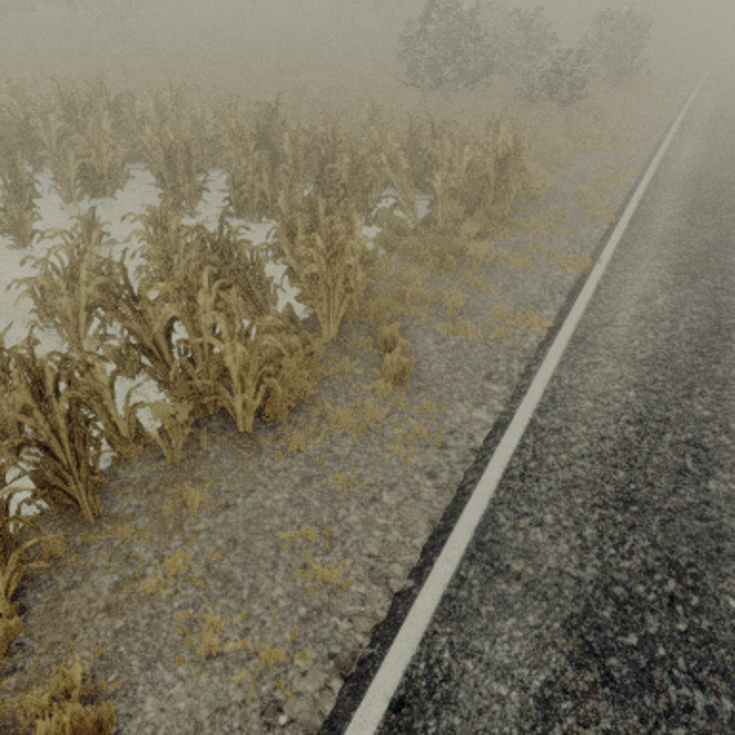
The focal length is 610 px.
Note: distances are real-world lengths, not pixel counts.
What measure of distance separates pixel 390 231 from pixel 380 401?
16.8 ft

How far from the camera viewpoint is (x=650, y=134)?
2041cm

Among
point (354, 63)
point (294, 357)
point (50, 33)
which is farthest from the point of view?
point (50, 33)

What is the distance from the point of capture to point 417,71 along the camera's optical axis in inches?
1074

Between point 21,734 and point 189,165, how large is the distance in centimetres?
1071

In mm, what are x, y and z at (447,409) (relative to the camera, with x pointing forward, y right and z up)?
(7432, 942, -444)

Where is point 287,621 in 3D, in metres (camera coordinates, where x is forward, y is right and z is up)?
(5.14, -0.64, -1.95)

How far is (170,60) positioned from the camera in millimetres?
26227

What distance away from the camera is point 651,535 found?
5.81 m

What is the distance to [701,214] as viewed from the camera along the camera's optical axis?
43.1ft

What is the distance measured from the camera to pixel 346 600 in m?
5.32

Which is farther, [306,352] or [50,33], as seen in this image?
[50,33]

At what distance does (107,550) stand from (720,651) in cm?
493

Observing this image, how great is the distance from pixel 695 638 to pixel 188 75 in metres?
25.0

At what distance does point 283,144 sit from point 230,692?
1151 centimetres

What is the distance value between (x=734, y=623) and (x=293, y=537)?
142 inches

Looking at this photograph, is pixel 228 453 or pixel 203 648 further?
pixel 228 453

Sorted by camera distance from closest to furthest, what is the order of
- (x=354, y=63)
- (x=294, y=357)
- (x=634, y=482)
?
1. (x=634, y=482)
2. (x=294, y=357)
3. (x=354, y=63)

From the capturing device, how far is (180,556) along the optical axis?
5412 mm

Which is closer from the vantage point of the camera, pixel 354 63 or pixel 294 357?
pixel 294 357

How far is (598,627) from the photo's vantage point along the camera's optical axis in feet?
16.6
